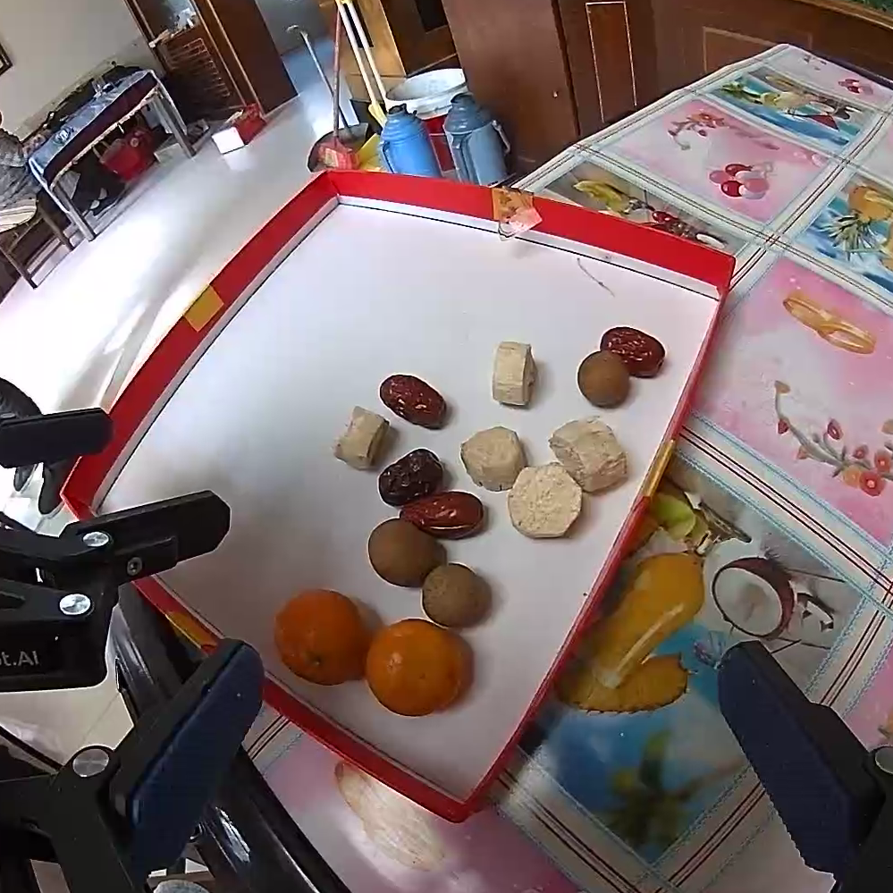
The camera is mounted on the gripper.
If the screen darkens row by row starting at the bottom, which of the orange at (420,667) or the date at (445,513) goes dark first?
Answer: the orange
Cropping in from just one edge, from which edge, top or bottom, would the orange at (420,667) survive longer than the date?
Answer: top
